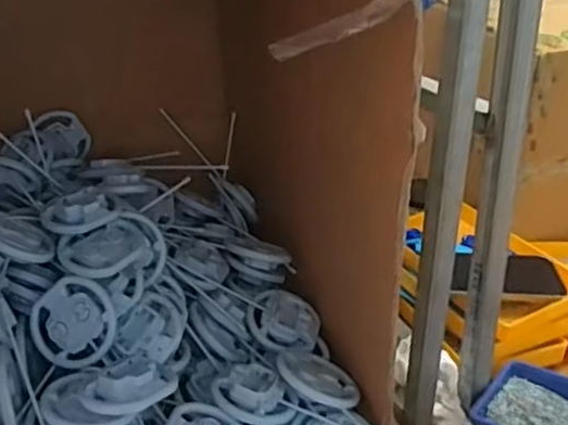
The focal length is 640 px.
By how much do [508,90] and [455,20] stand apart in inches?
3.68

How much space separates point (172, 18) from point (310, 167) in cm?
43.0

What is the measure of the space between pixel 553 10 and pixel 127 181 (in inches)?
27.61

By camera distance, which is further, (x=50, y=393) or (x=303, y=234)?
(x=303, y=234)

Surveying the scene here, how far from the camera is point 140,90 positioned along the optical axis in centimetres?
112.9

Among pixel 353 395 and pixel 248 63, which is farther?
pixel 248 63

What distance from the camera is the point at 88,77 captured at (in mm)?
1068

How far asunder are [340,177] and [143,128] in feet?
1.657

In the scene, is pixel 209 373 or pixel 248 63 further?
pixel 248 63

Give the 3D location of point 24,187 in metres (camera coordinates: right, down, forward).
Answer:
(-0.384, -0.037, 0.892)

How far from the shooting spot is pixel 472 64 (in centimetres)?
58.8

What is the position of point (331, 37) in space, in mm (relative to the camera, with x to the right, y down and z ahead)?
(37, -145, 531)

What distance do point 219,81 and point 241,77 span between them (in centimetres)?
4.5

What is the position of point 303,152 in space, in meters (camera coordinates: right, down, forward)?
(0.022, -0.085, 0.902)

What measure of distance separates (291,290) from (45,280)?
14.54 inches

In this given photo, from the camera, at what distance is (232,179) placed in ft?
3.598

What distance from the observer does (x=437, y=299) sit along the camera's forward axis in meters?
0.720

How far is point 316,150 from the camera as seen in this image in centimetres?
85.3

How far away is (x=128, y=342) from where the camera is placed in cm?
75.6

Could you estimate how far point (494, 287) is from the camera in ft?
2.399

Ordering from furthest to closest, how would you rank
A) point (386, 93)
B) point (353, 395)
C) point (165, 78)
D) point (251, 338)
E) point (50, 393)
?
point (165, 78) → point (251, 338) → point (353, 395) → point (50, 393) → point (386, 93)

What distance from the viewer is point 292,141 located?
93.8cm

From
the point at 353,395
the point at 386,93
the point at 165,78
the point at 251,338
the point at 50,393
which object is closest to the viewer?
the point at 386,93
